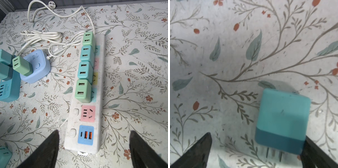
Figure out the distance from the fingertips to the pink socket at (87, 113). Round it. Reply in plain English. 13 centimeters from the fingertips.
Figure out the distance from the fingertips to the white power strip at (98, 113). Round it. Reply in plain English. 12 centimeters from the fingertips.
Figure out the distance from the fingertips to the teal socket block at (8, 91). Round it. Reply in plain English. 34 centimeters from the fingertips.
